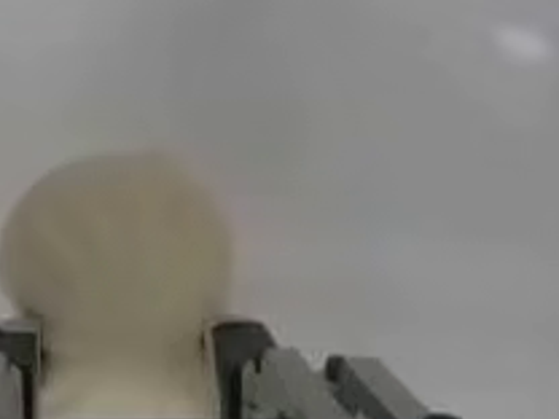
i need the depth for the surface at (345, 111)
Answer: about 0.316 m
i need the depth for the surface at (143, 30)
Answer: about 0.286 m
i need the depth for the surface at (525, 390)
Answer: about 0.347 m
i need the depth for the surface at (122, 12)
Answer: about 0.281 m
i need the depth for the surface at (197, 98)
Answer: about 0.297 m
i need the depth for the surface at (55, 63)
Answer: about 0.276 m
